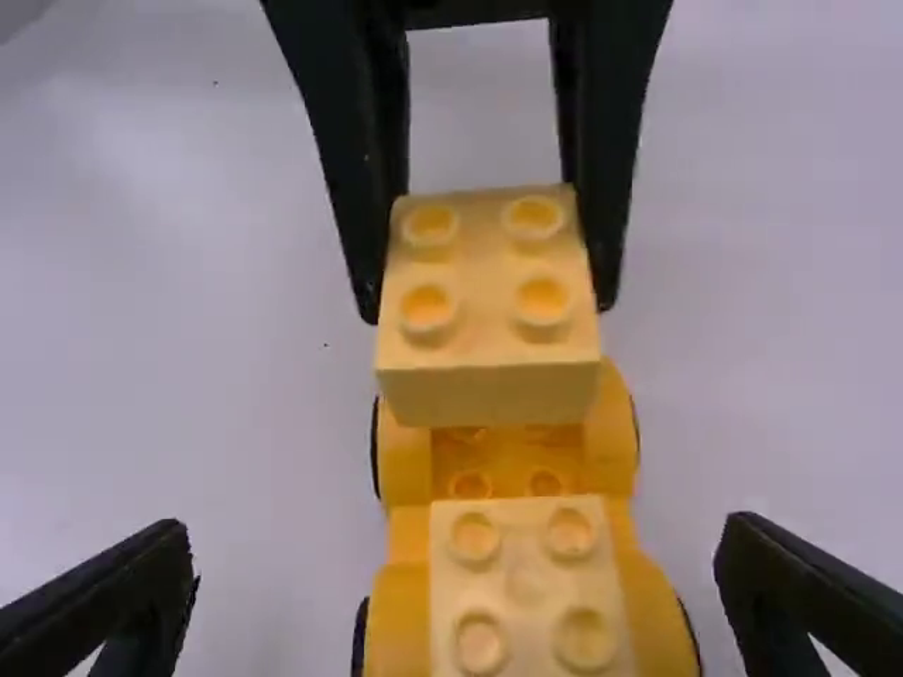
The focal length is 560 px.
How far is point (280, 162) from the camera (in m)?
0.237
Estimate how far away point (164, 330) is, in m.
0.182
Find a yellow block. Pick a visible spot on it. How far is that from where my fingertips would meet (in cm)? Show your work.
Where the fingertips would meet: pixel (457, 547), depth ≈ 9.5 cm
Yellow block: pixel (487, 337), depth ≈ 8.2 cm
Ahead = object depth - fingertip depth = 8.2 - 9.5 = -1.3 cm
Right of the fingertips ≈ 0.4 cm
Down from the fingertips ≈ -3.6 cm
Straight-line distance = √(ahead² + right² + down²) = √((-1.3)² + 0.4² + (-3.6)²) = 3.8 cm
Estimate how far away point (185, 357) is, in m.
0.175
